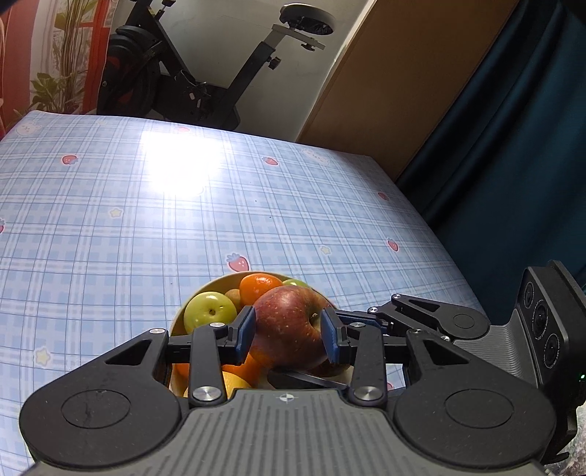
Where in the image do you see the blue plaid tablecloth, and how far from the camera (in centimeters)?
(153,205), 31.6 centimeters

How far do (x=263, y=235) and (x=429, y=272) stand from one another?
329 millimetres

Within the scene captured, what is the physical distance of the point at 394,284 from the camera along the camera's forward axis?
40.9 centimetres

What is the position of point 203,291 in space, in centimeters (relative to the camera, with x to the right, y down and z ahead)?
(-7.7, 4.0, 24.6)

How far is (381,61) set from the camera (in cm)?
54.0

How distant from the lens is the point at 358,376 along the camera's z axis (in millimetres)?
68

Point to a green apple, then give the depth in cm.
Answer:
[210, 313], 21.4 cm

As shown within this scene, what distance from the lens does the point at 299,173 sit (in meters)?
0.504

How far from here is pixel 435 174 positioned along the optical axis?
2.243 feet

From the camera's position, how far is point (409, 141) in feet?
2.242

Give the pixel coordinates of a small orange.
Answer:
(261, 287)

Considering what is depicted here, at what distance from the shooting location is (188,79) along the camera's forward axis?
29.52 inches

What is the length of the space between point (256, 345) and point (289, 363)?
0.073 ft

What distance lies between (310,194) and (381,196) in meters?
0.211

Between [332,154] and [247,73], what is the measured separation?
538 mm

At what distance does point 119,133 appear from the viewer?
37.8 cm

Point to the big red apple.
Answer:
(289, 326)

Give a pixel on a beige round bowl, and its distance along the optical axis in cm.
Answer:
(205, 289), 24.7 cm

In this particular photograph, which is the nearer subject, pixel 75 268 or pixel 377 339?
pixel 377 339

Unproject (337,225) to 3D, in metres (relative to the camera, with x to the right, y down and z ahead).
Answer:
(0.083, -0.038, 0.445)

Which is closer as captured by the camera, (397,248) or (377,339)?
(377,339)

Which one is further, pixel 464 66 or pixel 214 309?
pixel 464 66
